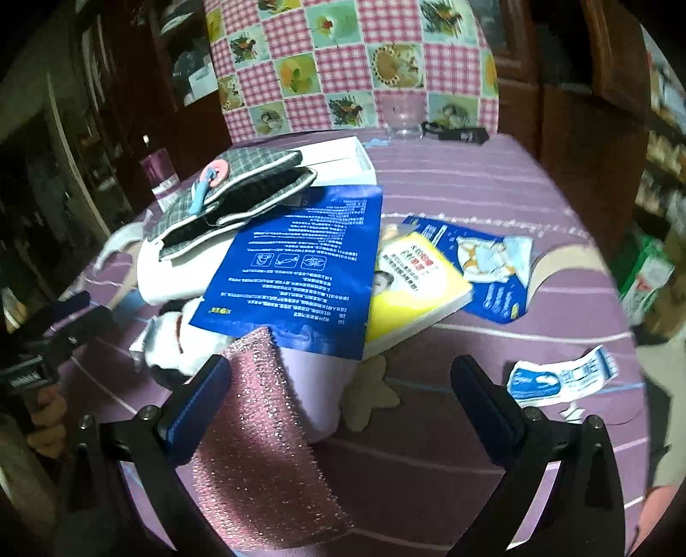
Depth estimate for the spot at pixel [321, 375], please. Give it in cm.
11.8 centimeters.
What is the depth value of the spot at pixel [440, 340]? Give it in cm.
14.9 centimeters.
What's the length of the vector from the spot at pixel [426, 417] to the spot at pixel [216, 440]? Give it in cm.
10.4 centimeters.
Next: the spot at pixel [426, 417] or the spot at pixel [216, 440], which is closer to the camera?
The spot at pixel [216, 440].
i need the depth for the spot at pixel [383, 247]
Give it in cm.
18.6 centimeters.
